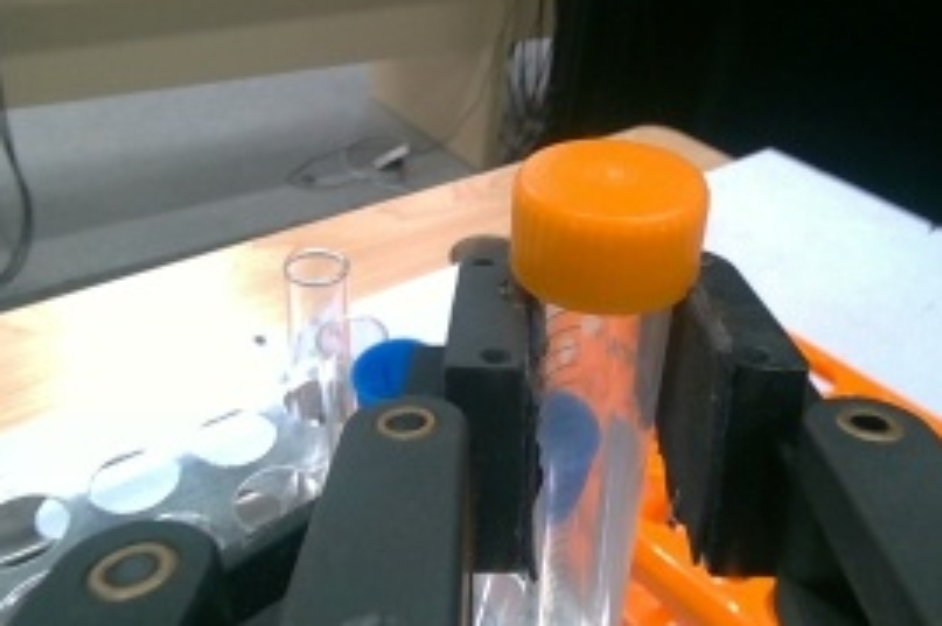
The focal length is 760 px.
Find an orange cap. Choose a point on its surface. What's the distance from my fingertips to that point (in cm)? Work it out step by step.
Where the fingertips would meet: pixel (578, 310), depth ≈ 11.2 cm
Orange cap: pixel (611, 225), depth ≈ 7.7 cm
Forward = object depth - fingertip depth = 7.7 - 11.2 = -3.5 cm
Right of the fingertips ≈ 0.0 cm
Down from the fingertips ≈ -0.9 cm
Distance = √(forward² + right² + down²) = √((-3.5)² + 0.0² + (-0.9)²) = 3.6 cm
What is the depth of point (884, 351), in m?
0.369
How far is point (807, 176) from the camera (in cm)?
52.1
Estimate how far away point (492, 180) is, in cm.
51.1
